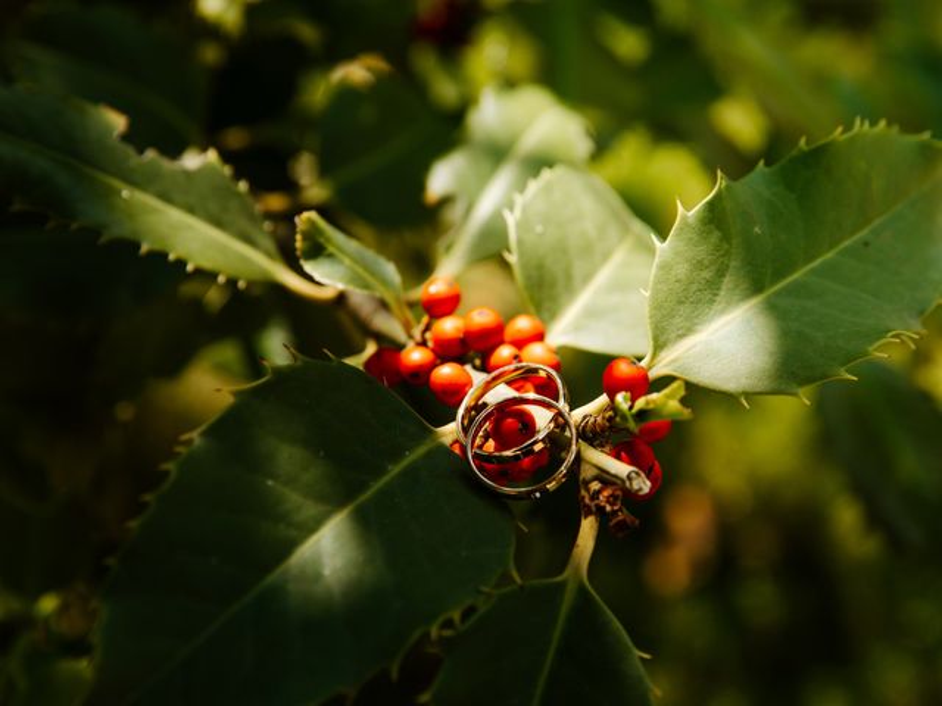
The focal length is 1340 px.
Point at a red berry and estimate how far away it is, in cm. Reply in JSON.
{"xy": [641, 462], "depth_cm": 24.9}
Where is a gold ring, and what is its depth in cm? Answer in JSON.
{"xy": [524, 447], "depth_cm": 23.9}
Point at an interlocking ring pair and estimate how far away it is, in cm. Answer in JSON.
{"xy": [543, 439], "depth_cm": 24.2}
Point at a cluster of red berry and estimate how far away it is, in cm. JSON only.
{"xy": [459, 346], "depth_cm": 26.5}
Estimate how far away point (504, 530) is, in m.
0.24
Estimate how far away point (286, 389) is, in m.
0.24
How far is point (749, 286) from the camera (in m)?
0.26
